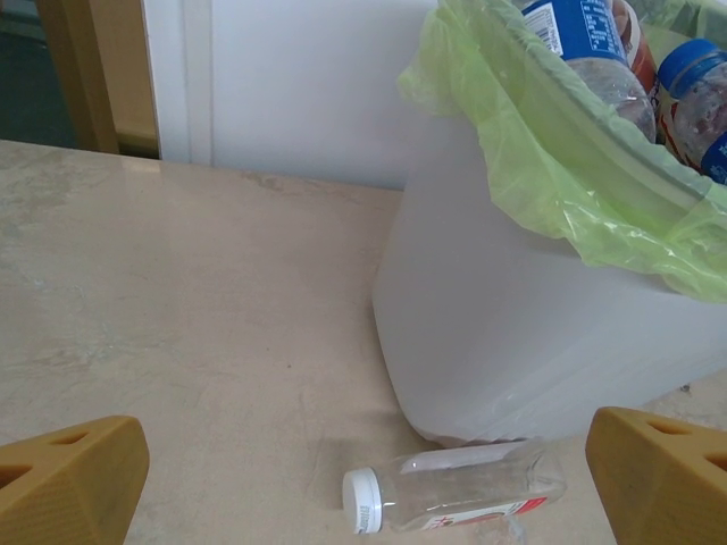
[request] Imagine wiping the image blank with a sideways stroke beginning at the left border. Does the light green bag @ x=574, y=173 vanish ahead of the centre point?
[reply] No.
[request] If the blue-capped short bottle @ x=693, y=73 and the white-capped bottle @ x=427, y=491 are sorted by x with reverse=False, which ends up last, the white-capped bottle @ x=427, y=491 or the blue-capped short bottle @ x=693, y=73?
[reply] The blue-capped short bottle.
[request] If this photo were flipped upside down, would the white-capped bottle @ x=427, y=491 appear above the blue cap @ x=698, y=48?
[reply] Yes.
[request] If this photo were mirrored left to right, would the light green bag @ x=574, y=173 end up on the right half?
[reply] No.
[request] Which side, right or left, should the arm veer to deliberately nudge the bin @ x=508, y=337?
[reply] Right.
